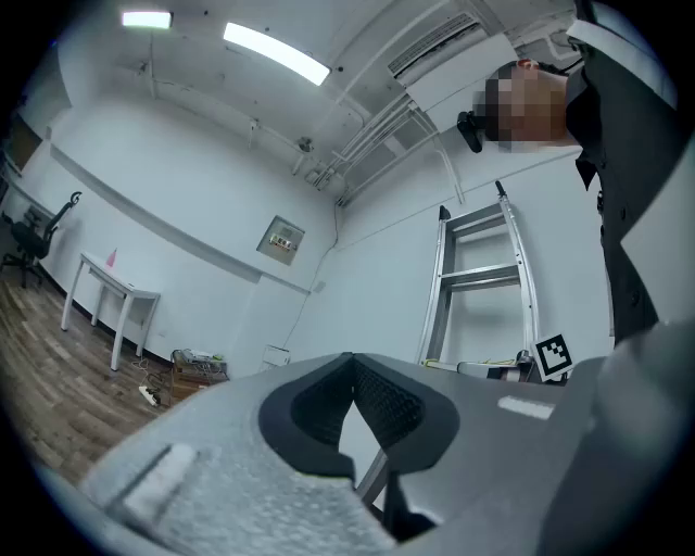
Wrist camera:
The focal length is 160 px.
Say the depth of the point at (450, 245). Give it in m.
That's 0.807 m.
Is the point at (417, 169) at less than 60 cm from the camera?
no
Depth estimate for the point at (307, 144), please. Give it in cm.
156.1 cm or so.
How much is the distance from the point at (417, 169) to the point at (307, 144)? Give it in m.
Estimated: 1.257 m.
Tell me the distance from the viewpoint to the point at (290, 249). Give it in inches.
Estimated at 79.7 in.
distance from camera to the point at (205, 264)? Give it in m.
About 1.480 m from the camera.
